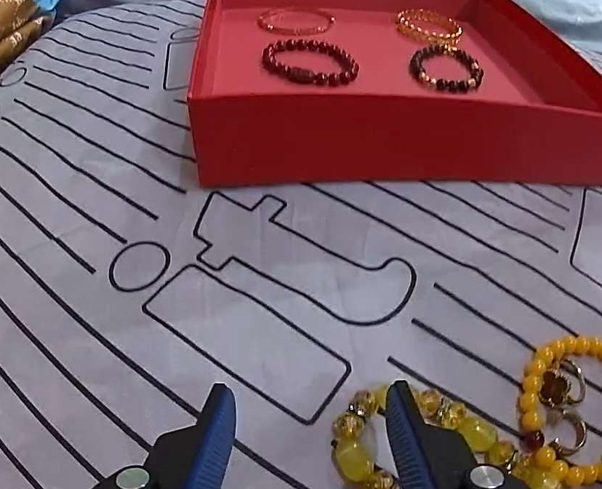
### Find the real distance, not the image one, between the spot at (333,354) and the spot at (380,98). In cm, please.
About 10.1 cm

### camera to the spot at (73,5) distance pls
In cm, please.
About 42.2 cm

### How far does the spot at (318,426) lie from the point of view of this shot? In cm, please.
About 13.6 cm

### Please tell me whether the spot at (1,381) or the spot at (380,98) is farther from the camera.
The spot at (380,98)

